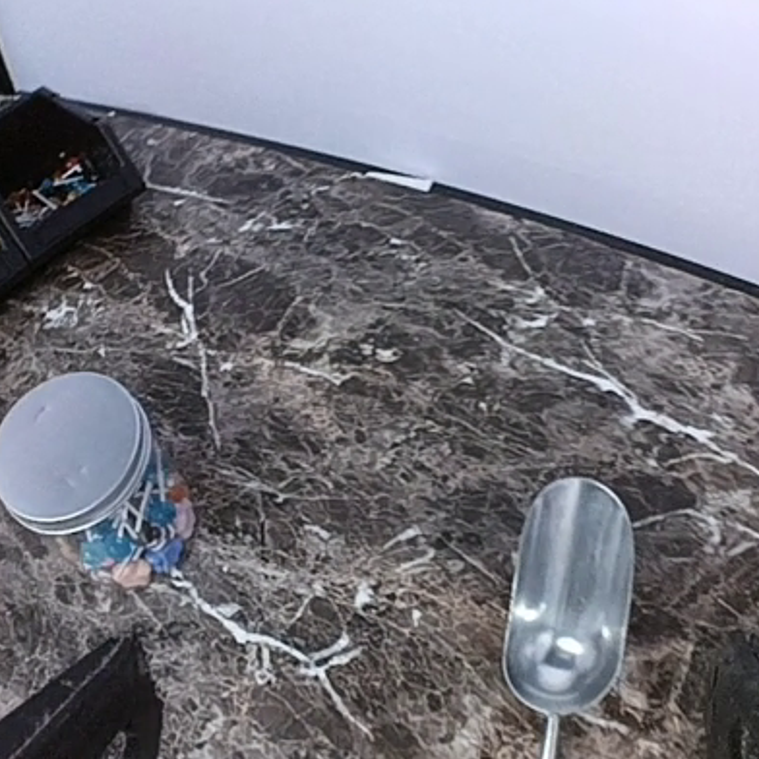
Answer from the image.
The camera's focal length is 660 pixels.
Q1. Along the gripper's forward direction, how far do the fingertips have left to the metal spoon at (574, 564), in mm?
A1. 158 mm

Q2. how much left or right till im lined up with the metal spoon at (574, 564)
(Unit: mm)
A2. right 66 mm

Q3. How far ahead of the fingertips is the lid at (70, 448), measured along the gripper's pointing direction, in mm?
A3. 169 mm

Q4. Is the lid at (70, 448) leftwards compared to the claw?
A4. yes

